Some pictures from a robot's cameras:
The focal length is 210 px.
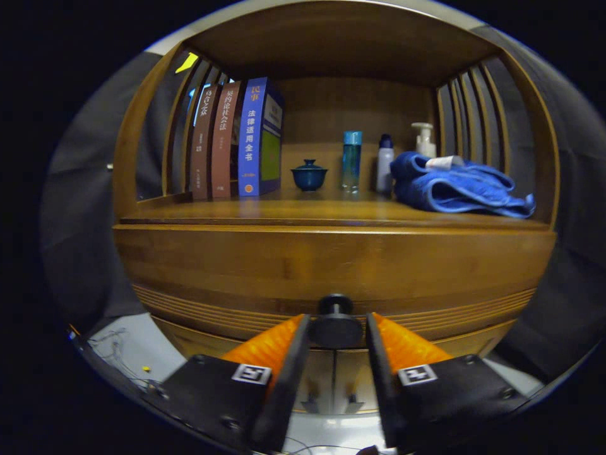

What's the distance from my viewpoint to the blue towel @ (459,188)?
~158 mm.
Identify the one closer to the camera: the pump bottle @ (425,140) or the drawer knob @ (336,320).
The drawer knob.
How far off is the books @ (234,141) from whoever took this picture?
~317 mm.
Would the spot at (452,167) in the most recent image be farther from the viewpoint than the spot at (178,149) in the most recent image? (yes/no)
No.
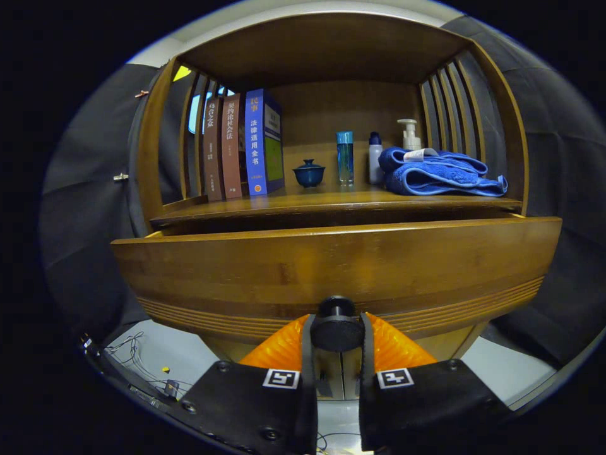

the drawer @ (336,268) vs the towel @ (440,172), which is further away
The towel.
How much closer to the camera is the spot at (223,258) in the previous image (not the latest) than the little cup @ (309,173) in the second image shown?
263 mm.
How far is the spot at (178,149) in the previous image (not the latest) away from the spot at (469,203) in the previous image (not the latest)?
~429 mm.
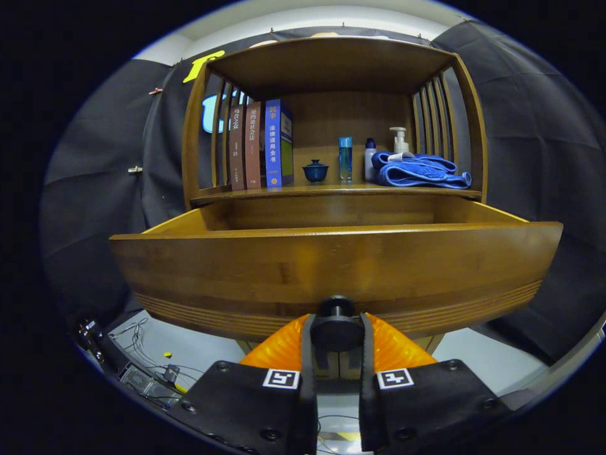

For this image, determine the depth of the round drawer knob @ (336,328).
~106 mm.
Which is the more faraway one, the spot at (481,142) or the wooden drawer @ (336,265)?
The spot at (481,142).
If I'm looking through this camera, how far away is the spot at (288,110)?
~504 mm.
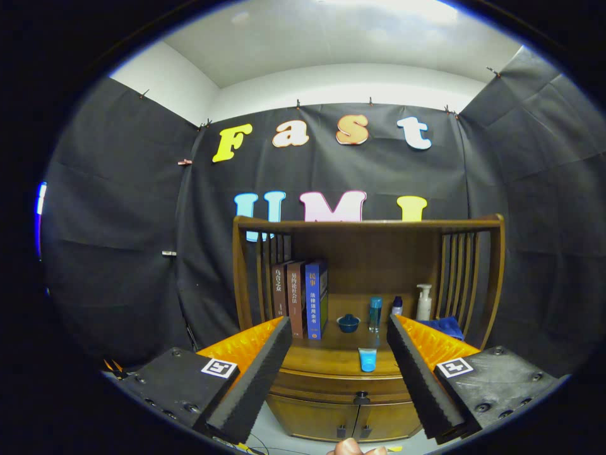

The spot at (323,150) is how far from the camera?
~1110 mm.
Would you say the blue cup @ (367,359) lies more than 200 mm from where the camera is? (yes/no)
Yes.
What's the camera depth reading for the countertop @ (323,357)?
~420 mm.
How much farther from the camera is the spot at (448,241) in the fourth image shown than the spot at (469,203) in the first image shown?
389 mm.
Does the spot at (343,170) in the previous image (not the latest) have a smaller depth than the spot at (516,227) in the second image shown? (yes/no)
No.
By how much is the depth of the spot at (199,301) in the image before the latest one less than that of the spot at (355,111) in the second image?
295 mm.
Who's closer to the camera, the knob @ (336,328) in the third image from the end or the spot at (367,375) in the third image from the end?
The spot at (367,375) in the third image from the end.
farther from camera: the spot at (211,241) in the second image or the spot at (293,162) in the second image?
The spot at (293,162) in the second image.
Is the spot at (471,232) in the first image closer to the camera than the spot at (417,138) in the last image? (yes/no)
Yes.
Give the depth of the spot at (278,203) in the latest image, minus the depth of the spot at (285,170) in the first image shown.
616 mm.
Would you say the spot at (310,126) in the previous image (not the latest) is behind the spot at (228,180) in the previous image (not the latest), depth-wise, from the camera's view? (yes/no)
Yes.
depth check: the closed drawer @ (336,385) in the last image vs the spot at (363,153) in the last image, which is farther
The spot at (363,153) in the last image.
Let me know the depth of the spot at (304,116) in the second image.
~479 mm.
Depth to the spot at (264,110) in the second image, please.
~349 mm.
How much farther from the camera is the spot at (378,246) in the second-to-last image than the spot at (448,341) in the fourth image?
52 mm.
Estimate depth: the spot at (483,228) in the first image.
~124 mm.
